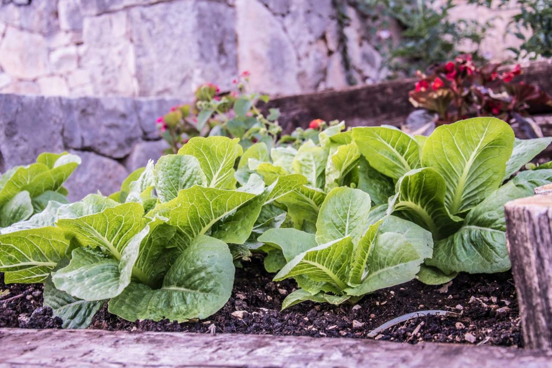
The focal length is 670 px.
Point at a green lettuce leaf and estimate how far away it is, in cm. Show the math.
Location: (183, 286)
Endpoints: (120, 316), (231, 262)
Span in pixels = √((231 - 120)² + (316 - 262)²) = 123 px
True span ≈ 17.2 cm
Depth = focal length · true span / span in pixels = 670 · 17.2 / 123 = 93.7 cm
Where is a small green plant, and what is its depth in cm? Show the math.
Location: (221, 116)
Endpoints: (157, 122), (279, 112)
Span in pixels = √((279 - 157)² + (122 - 112)²) = 122 px
True span ≈ 31.2 cm
Depth = focal length · true span / span in pixels = 670 · 31.2 / 122 = 171.3 cm
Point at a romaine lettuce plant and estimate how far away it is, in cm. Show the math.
Location: (348, 251)
Endpoints: (266, 246), (432, 241)
Span in pixels = √((432 - 266)² + (246 - 241)²) = 166 px
True span ≈ 23.6 cm
Depth = focal length · true span / span in pixels = 670 · 23.6 / 166 = 95.3 cm
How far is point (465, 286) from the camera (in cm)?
100.8
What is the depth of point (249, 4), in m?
2.18
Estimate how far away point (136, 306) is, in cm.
93.6
